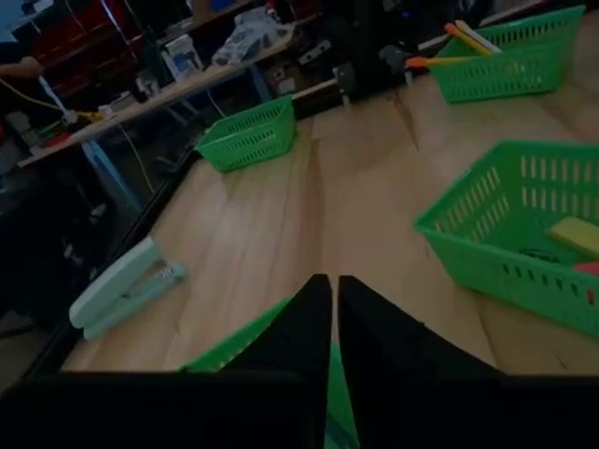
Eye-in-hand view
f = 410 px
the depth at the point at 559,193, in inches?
Approximately 11.0 inches.
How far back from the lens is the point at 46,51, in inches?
The camera is 123.6 inches from the point at 46,51.
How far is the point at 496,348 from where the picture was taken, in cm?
Roughly 23.6 centimetres from the viewpoint.
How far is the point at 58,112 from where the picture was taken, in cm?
Approximately 263.6 centimetres.
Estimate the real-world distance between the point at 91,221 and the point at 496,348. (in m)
Somewhere around 3.043 metres.
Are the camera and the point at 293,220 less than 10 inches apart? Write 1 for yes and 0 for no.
0
